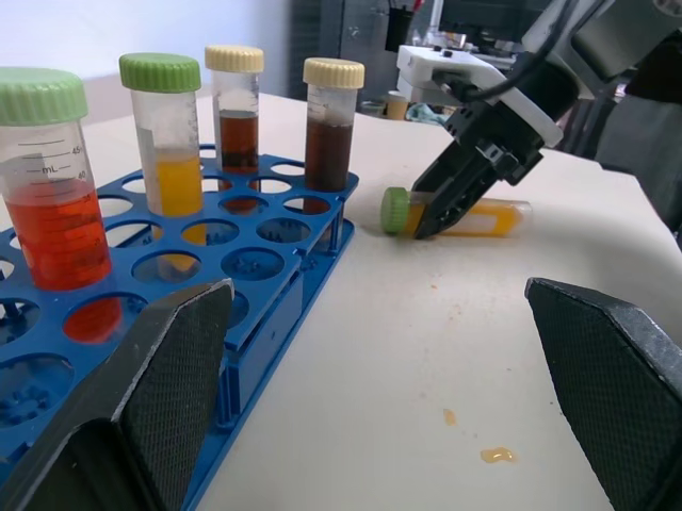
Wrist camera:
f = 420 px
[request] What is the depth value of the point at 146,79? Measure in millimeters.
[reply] 180 mm or so.
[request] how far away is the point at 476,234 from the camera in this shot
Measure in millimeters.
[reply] Looks like 327 mm.
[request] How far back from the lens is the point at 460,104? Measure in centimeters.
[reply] Somewhere near 26.7 cm.
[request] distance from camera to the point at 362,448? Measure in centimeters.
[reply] Somewhere near 16.4 cm.
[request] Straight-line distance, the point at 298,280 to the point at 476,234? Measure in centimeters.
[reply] It's about 18.1 cm.
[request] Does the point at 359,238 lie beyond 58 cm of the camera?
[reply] No
